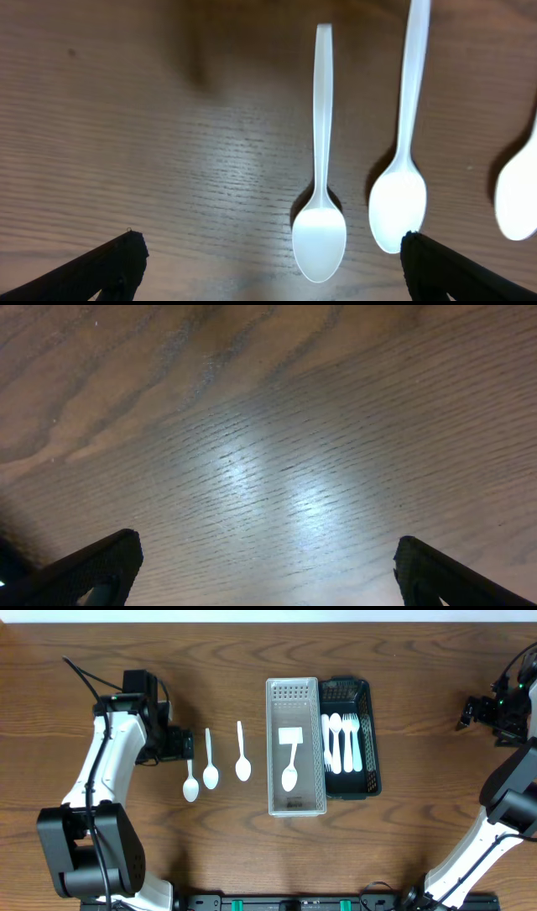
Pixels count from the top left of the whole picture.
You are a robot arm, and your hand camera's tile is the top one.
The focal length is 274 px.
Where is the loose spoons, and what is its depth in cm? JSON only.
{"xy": [319, 239], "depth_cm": 18.4}
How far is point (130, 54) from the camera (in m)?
0.15
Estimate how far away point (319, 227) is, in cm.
18.2
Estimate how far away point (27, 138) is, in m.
0.17
